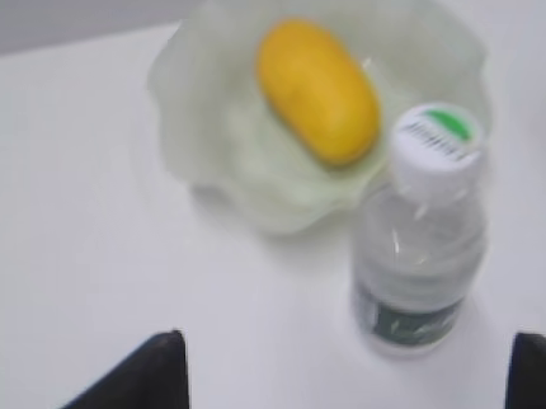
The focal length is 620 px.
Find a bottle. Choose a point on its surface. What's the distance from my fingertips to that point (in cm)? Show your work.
Where the fingertips would meet: at (344, 395), depth: about 12.0 cm
Bottle: at (419, 247), depth: about 25.0 cm
Ahead = object depth - fingertip depth = 25.0 - 12.0 = 13.0 cm
Right of the fingertips: about 3.3 cm
Down from the fingertips: about -2.1 cm
Straight-line distance = sqrt(ahead^2 + right^2 + down^2) = sqrt(13.0^2 + 3.3^2 + (-2.1)^2) = 13.6 cm
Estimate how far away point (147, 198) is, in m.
0.41
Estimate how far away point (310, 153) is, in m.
0.42
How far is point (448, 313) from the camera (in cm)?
29.3
